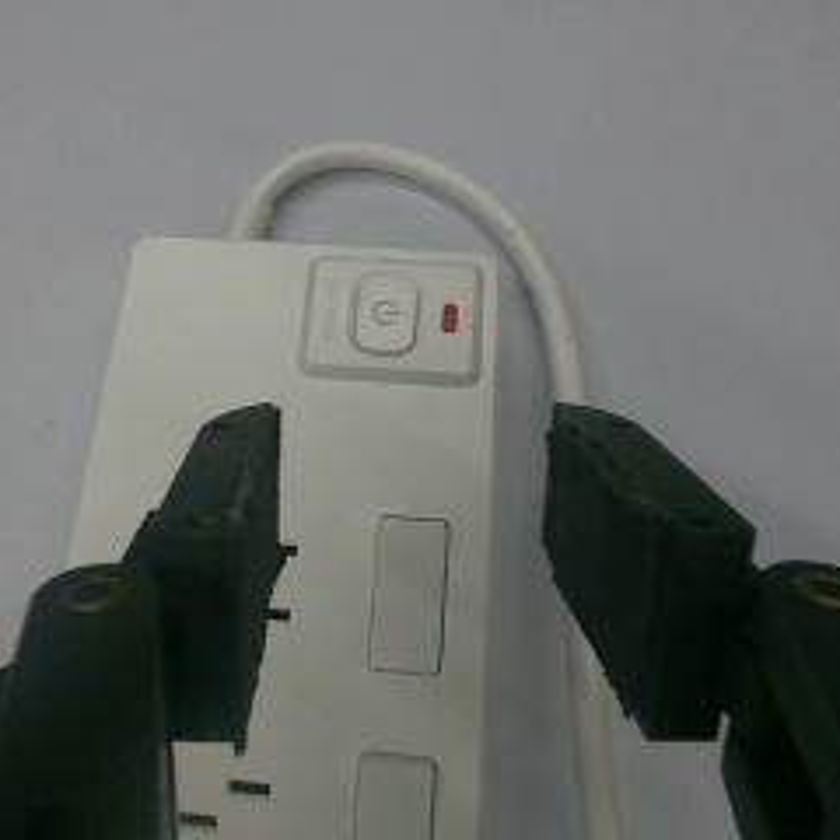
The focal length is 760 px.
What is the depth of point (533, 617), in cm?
16.7
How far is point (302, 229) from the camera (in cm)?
20.1
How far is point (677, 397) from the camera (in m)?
0.180
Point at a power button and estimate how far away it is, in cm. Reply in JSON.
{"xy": [386, 316], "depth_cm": 16.3}
